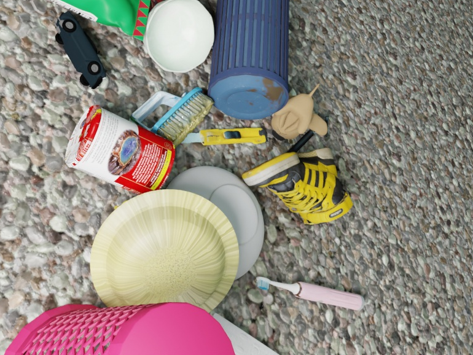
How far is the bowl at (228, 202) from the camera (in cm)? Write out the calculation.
Edge pixels: (180, 172), (251, 266)
Actual size across the line of sight ≈ 17.1 cm
Size in pixels = √((251 - 180)² + (266 - 172)²) = 118 px
Focal length ≈ 560 px
Distance = focal length × actual size / size in pixels = 560 × 17.1 / 118 = 81.2 cm
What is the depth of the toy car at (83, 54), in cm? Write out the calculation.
Edge pixels: (59, 16), (99, 85)
Actual size across the line of sight ≈ 11.1 cm
Size in pixels = √((99 - 59)² + (85 - 16)²) = 80 px
Distance = focal length × actual size / size in pixels = 560 × 11.1 / 80 = 77.7 cm
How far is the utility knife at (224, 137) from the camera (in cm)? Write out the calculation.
Edge pixels: (185, 137), (266, 135)
Actual size across the line of sight ≈ 13.2 cm
Size in pixels = √((266 - 185)² + (137 - 135)²) = 81 px
Distance = focal length × actual size / size in pixels = 560 × 13.2 / 81 = 91.3 cm
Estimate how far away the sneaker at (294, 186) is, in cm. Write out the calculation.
Edge pixels: (247, 185), (330, 150)
Actual size across the line of sight ≈ 14.6 cm
Size in pixels = √((330 - 247)² + (185 - 150)²) = 90 px
Distance = focal length × actual size / size in pixels = 560 × 14.6 / 90 = 90.8 cm
